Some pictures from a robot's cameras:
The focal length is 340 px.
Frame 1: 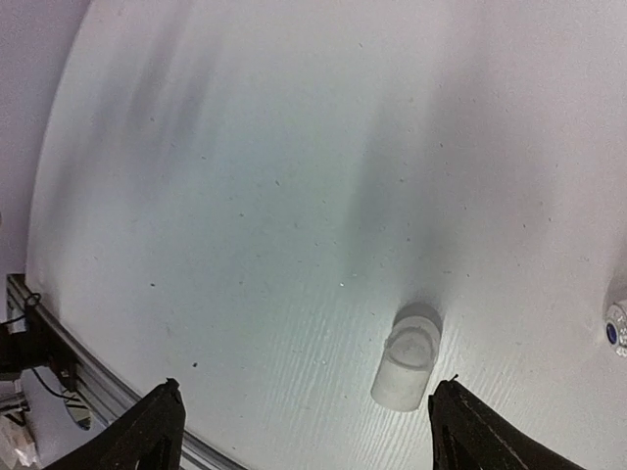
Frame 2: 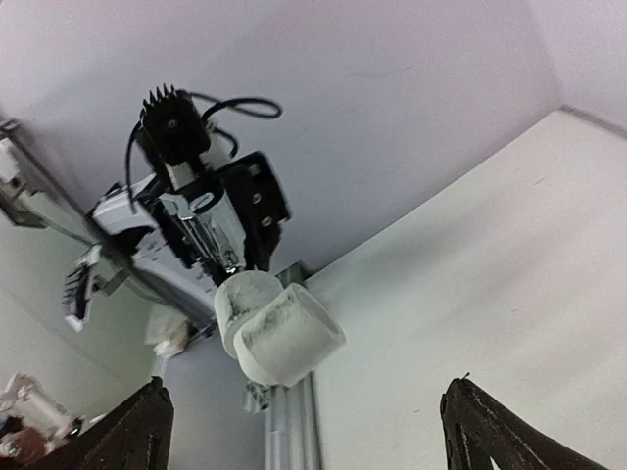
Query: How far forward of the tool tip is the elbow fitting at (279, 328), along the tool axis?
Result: 4.4 centimetres
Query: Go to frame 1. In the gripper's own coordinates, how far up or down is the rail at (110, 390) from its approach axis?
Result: 25.9 centimetres down
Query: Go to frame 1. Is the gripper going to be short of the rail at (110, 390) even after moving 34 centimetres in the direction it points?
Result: No
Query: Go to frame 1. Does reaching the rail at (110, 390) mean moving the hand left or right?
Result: Left
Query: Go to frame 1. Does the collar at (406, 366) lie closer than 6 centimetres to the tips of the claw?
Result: No
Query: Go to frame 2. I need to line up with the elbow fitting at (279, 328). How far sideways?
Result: 1.3 centimetres to the left
